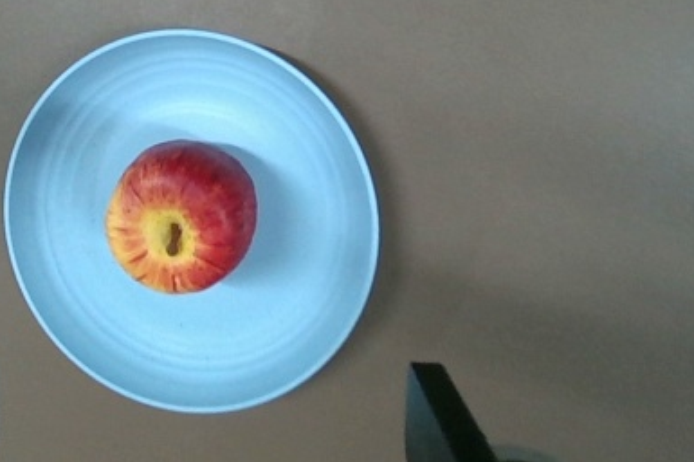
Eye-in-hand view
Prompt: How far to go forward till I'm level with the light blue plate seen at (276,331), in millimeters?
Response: The light blue plate seen at (276,331): 197 millimeters.

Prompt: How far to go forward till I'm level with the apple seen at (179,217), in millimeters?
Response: The apple seen at (179,217): 151 millimeters.

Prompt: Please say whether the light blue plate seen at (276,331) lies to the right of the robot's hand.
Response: Yep

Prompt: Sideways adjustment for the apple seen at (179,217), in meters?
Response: Roughly 0.020 meters left.

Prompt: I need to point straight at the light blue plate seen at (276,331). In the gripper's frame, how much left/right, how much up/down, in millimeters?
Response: Shift 26 millimeters right and 56 millimeters down.

